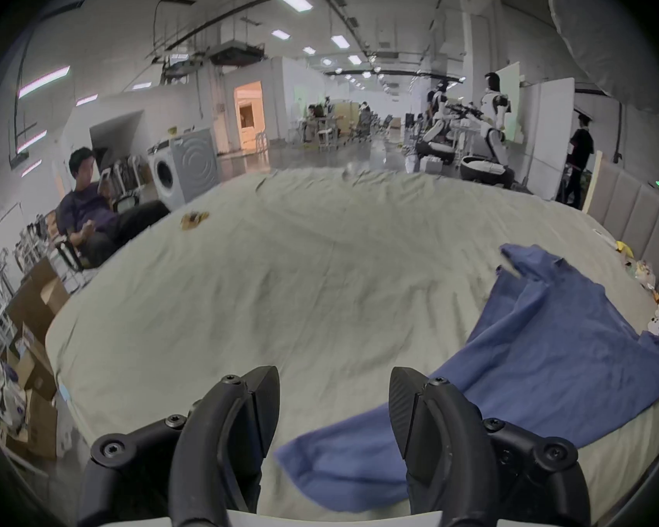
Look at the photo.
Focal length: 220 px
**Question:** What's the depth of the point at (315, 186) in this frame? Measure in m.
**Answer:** 0.79 m

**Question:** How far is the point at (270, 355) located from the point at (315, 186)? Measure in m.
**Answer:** 0.66 m

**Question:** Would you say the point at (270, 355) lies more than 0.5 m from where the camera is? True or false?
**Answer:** false

